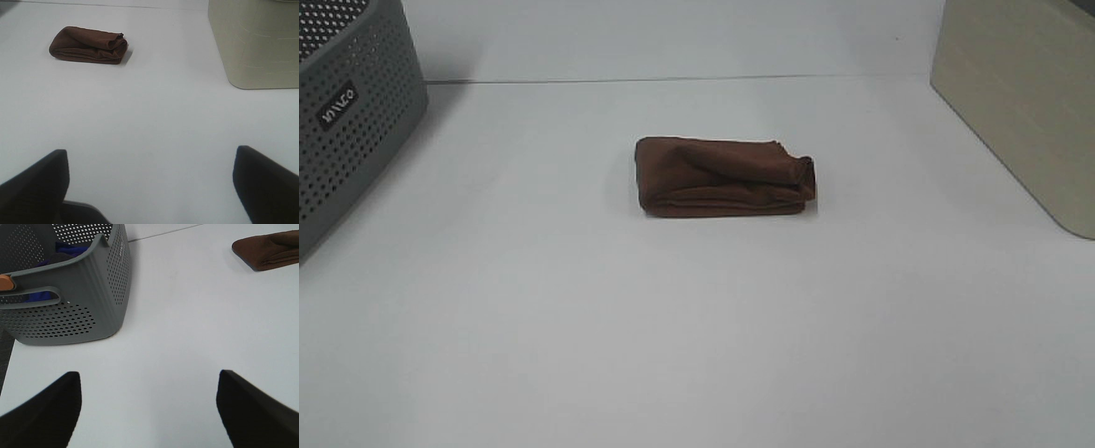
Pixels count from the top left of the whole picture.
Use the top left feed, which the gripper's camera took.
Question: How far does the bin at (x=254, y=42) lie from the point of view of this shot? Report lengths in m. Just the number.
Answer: 0.356

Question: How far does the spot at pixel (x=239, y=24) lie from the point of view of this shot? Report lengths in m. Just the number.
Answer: 0.363

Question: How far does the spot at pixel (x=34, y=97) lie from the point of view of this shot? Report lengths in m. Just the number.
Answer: 0.437

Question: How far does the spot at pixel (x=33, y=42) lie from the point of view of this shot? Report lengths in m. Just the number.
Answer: 0.510

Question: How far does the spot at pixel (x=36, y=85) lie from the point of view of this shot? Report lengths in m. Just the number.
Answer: 0.450

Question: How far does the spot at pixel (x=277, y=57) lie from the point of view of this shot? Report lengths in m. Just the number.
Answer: 0.373

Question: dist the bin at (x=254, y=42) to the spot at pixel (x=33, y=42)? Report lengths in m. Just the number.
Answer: 0.371

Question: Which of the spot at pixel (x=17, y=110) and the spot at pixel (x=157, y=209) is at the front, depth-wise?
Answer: spot at pixel (x=157, y=209)

